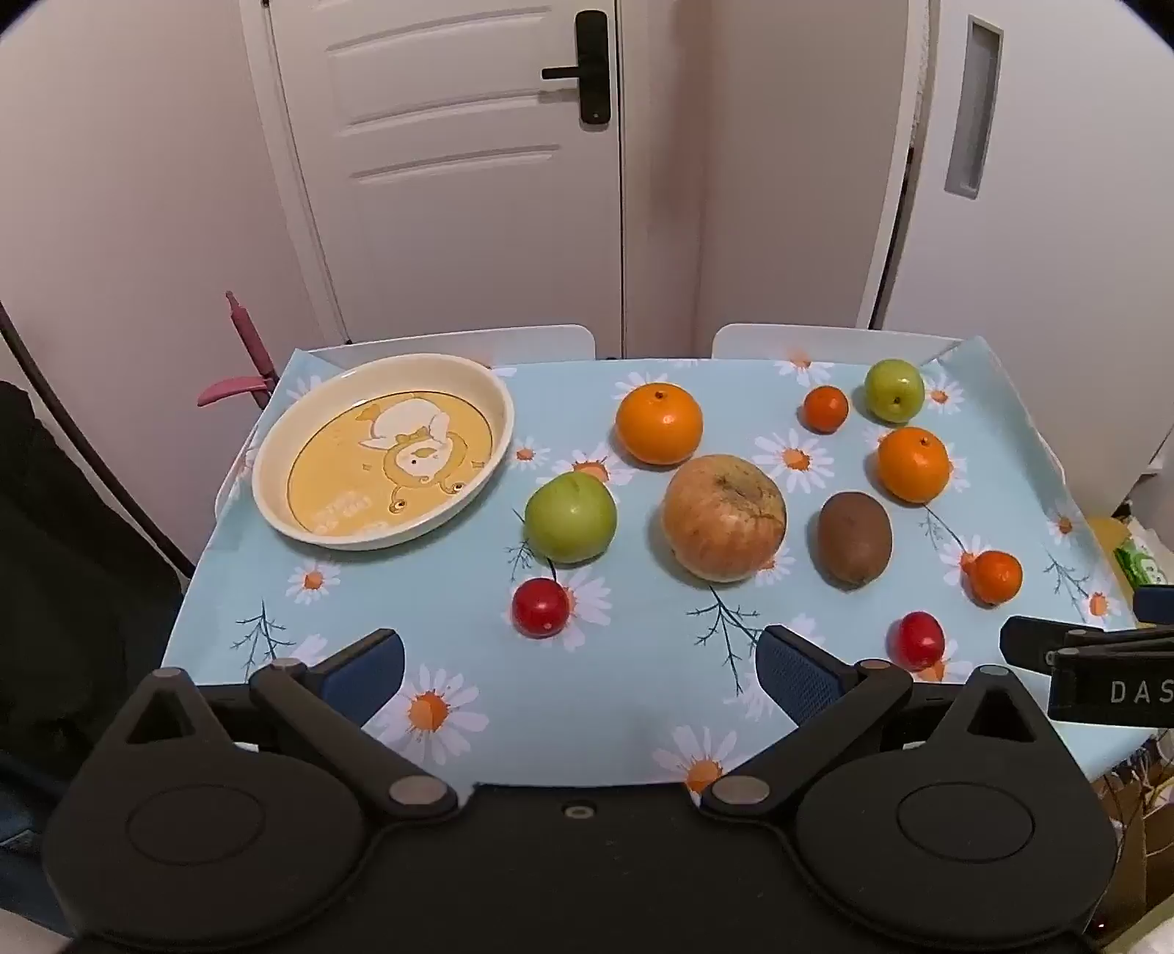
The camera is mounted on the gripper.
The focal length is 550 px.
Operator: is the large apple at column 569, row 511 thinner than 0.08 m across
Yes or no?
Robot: yes
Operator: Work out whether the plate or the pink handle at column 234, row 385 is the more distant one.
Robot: the pink handle
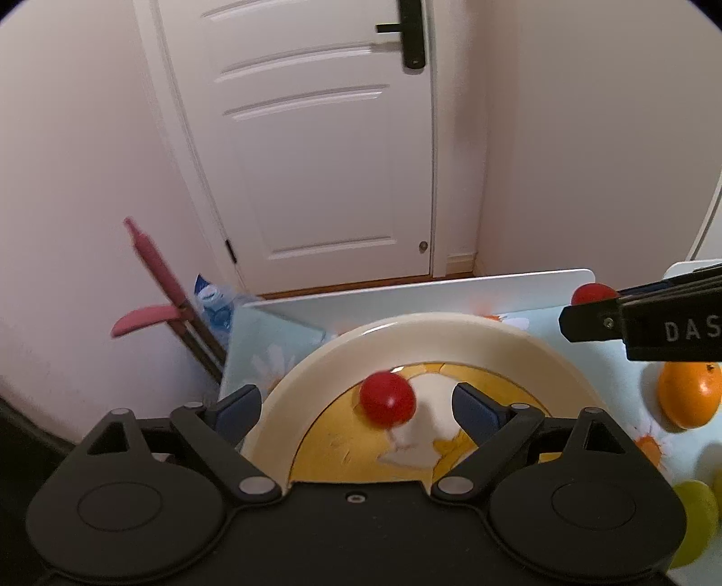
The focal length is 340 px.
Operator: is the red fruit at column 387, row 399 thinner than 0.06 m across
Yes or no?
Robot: yes
